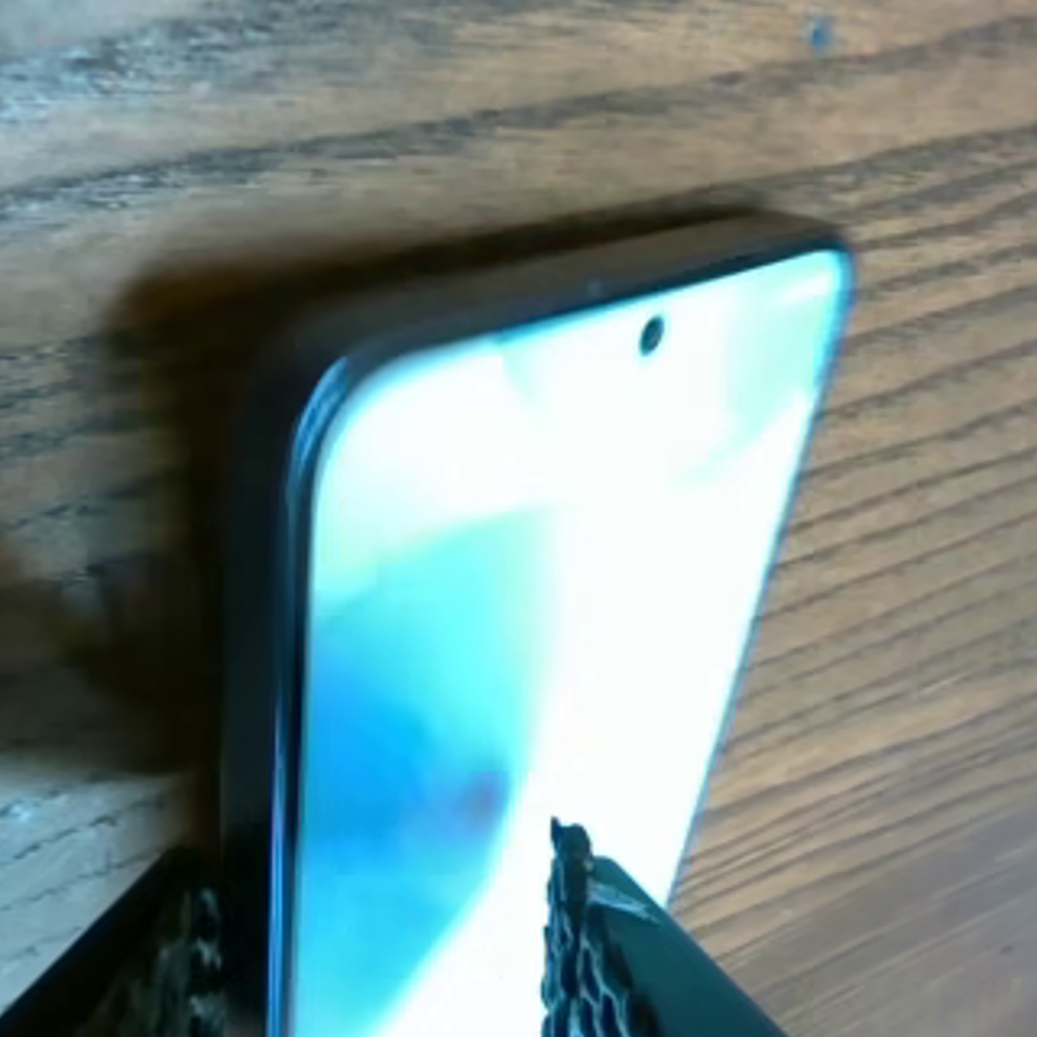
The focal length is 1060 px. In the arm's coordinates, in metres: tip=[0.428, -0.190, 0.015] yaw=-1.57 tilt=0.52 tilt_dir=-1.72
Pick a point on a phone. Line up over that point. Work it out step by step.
Phone: pixel (523, 432)
Spot straight below the gripper: (343, 830)
Offset right in the picture ≈ 0.019 m
Offset up in the picture ≈ 0.038 m
Picture right, in the arm's axes = (cos(yaw), sin(yaw)) = (cos(-1.57), sin(-1.57)) = (0.001, -1.000)
Picture up, in the arm's axes = (-sin(yaw), cos(yaw)) = (1.000, 0.001)
Move = offset right * picture right + offset up * picture up = 0.019 * (0.001, -1.000) + 0.038 * (1.000, 0.001) = (0.038, -0.019) m
New position = tip + move = (0.428, -0.190) + (0.038, -0.019) = (0.466, -0.209) m
Distance to move = sqrt(0.038^2 + (-0.019)^2) = 0.042 m
Lined up before the move (within 0.02 m)? 0.042 >= 0.02, so no
